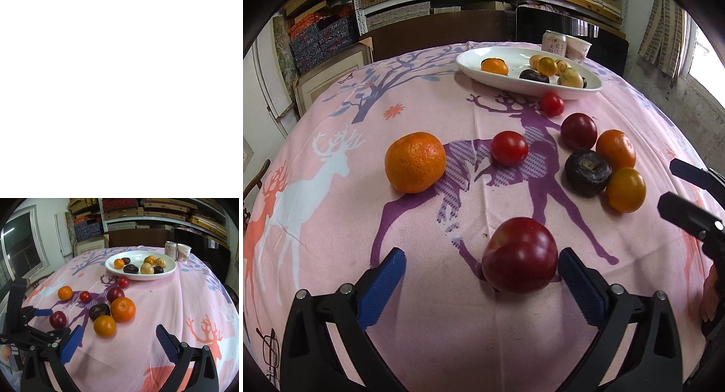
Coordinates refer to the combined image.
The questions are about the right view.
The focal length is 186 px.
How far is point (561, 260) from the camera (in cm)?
10.3
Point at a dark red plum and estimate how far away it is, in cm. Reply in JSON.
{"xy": [520, 254], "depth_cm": 7.8}
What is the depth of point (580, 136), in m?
0.15
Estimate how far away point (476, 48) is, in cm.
40.2
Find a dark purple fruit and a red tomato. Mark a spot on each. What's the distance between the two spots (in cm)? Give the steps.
Dark purple fruit: pixel (587, 173), depth ≈ 12.5 cm
Red tomato: pixel (508, 148), depth ≈ 13.8 cm
Gap in the image plane ≈ 6.3 cm
Depth gap = 13.8 - 12.5 = 1.3 cm
Distance = √(gap in the image plane² + depth gap²) = √(6.3² + 1.3²) = 6.4 cm
